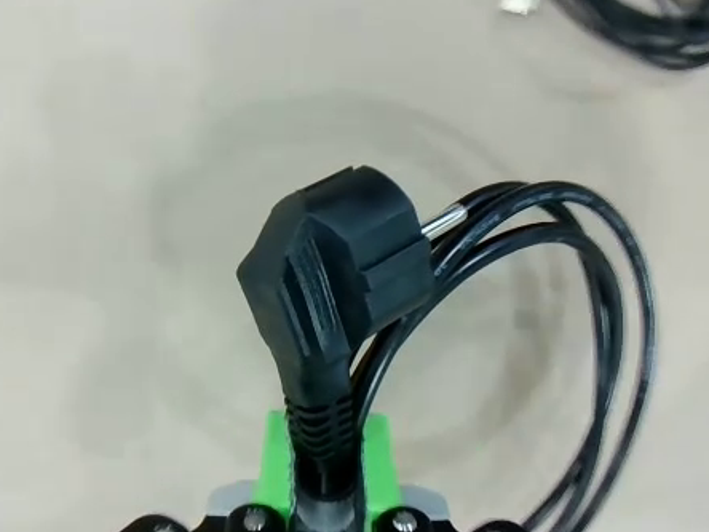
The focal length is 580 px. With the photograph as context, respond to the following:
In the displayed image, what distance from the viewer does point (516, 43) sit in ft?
0.743

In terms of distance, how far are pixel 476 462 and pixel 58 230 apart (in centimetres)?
20.9

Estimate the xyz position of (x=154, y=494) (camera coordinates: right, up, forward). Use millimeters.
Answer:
(-86, -100, 229)

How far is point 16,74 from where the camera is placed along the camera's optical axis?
189 millimetres

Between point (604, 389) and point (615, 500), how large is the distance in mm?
113

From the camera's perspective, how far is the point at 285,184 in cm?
21.8

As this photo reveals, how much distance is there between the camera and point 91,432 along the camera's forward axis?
0.219 metres

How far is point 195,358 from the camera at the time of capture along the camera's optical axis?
222mm

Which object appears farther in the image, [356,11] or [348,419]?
[356,11]

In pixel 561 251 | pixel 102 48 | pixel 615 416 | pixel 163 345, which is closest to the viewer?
pixel 102 48

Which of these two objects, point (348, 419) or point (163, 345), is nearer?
point (348, 419)

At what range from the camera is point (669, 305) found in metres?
0.265

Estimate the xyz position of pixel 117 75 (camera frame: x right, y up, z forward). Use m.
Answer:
(-0.089, 0.072, 0.198)

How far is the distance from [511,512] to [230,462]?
143mm

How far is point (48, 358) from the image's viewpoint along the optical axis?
210 mm

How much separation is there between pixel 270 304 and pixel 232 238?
105 millimetres

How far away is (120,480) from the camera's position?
8.86 inches

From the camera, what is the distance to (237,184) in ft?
0.703

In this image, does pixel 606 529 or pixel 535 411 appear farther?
pixel 606 529

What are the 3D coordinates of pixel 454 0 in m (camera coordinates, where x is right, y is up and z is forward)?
(0.042, 0.108, 0.218)

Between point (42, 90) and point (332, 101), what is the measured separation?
11.3 cm

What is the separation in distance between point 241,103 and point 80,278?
92 millimetres

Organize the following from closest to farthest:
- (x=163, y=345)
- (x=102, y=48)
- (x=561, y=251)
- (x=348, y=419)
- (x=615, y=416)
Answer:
1. (x=348, y=419)
2. (x=102, y=48)
3. (x=163, y=345)
4. (x=561, y=251)
5. (x=615, y=416)
